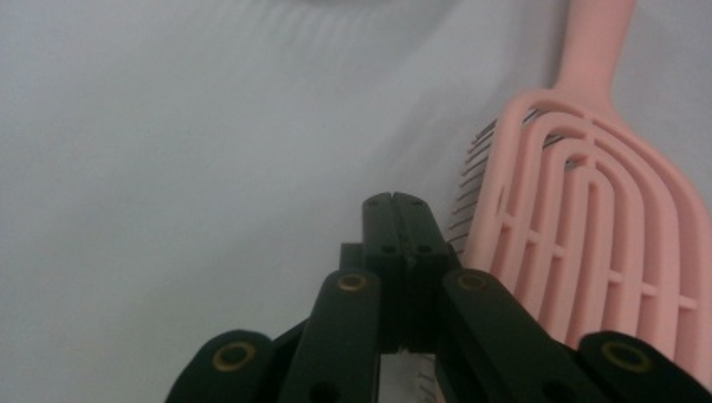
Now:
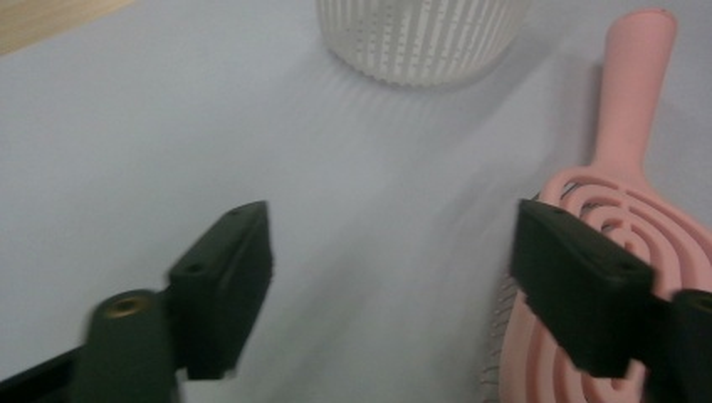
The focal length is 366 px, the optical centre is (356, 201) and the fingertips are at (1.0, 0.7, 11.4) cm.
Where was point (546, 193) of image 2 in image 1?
[504, 121]
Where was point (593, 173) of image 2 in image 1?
[557, 98]
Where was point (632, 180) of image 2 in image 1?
[598, 106]
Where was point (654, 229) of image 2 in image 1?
[619, 165]
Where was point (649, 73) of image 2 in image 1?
out of view
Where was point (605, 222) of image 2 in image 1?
[569, 158]
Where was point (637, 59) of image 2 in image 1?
out of view
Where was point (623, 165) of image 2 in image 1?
[590, 88]
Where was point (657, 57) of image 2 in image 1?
out of view
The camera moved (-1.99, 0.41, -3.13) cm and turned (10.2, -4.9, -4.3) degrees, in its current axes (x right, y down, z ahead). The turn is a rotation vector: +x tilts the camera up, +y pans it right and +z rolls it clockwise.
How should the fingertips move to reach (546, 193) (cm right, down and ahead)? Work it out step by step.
Same point in image 1: (504, 121)
Lens distortion: small
Corrected for the turn = (504, 121) rotated by (-10.2, 4.9, 4.3) degrees = (542, 198)
Shift in y = 198 - 193 = 5 px, too small to triangulate
Depth by eye ≈ 13.6 cm
Right of the camera = (x - centre x) · depth / focal length = (546 - 356) · 13.6 / 366 = 7.1 cm
Down from the camera = (y - centre y) · depth / focal length = (193 - 201) · 13.6 / 366 = -0.3 cm
From the fingertips = (right, down, depth) - fingertips = (7.1, -0.3, 13.6) - (1.0, 0.7, 11.4) = (6.1, -1.0, 2.2) cm
Would closing now pinch that exact spot? no
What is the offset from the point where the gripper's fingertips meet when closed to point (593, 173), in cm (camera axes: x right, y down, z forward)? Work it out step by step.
Same point in image 1: (557, 98)
Lens distortion: small
Corrected for the turn = (557, 98) rotated by (-10.2, 4.9, 4.3) degrees = (598, 179)
Shift in y = 179 - 173 = 6 px, too small to triangulate
Depth by eye ≈ 14.7 cm
Right of the camera = (x - centre x) · depth / focal length = (593 - 356) · 14.7 / 366 = 9.5 cm
Down from the camera = (y - centre y) · depth / focal length = (173 - 201) · 14.7 / 366 = -1.1 cm
From the fingertips = (right, down, depth) - fingertips = (9.5, -1.1, 14.7) - (1.0, 0.7, 11.4) = (8.5, -1.8, 3.3) cm
Would closing now pinch that exact spot? no
